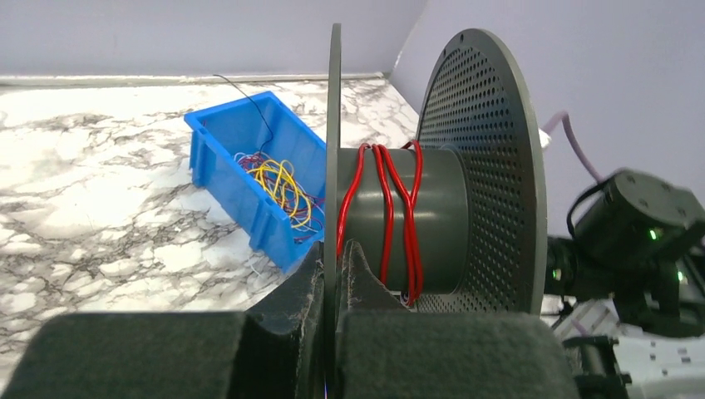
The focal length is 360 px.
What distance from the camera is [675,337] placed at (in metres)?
0.31

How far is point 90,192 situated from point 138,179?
6.1 cm

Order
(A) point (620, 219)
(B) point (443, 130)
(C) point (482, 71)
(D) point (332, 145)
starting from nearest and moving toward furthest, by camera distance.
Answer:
(D) point (332, 145)
(C) point (482, 71)
(B) point (443, 130)
(A) point (620, 219)

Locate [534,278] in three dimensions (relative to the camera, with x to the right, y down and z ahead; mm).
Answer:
(56, 23, 113)

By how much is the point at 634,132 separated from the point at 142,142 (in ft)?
2.74

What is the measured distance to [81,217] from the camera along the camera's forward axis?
1.488 ft

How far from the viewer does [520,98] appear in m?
0.12

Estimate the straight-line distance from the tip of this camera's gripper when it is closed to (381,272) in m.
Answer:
0.03

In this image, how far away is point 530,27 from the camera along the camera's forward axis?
0.73m

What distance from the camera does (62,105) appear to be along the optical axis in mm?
544

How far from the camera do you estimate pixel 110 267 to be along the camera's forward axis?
431 mm

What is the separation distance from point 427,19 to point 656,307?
82.4cm

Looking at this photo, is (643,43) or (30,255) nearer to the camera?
(30,255)

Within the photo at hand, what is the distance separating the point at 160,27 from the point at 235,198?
352 millimetres

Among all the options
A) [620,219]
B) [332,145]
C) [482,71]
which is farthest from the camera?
[620,219]

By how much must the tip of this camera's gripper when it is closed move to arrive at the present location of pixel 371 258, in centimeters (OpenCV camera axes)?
(1.4, 0.6, 1.5)

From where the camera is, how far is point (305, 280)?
99 millimetres

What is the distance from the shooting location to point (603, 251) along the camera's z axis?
0.957ft

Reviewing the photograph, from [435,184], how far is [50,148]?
1.870 ft

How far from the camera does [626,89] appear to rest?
631 mm

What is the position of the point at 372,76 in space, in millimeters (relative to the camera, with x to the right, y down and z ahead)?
(46, -349, 982)

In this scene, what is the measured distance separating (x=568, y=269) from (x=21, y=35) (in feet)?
2.48

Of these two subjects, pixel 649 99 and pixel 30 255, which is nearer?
pixel 30 255

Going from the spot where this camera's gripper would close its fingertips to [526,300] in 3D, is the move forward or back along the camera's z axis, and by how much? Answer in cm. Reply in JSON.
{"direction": "back", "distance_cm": 3.4}

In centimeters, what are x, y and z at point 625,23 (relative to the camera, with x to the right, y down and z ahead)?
(46.4, -30.9, 61.2)

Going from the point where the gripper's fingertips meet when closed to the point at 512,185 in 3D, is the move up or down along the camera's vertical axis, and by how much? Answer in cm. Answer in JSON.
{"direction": "up", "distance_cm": 2.5}
